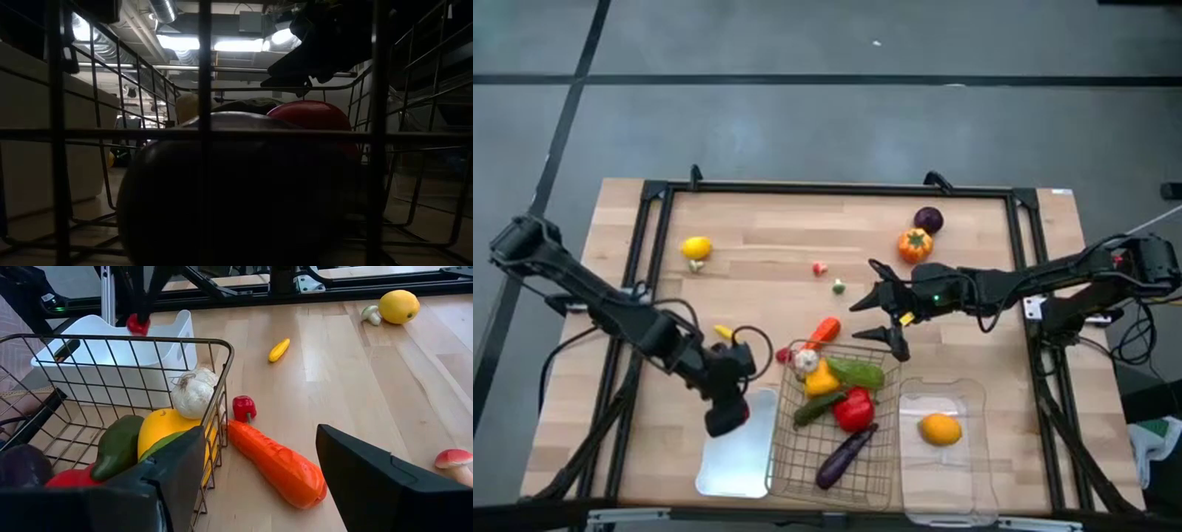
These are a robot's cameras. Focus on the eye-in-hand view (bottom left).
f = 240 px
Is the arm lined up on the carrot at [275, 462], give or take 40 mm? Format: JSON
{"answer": false}

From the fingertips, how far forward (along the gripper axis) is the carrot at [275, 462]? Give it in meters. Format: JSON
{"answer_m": 0.100}

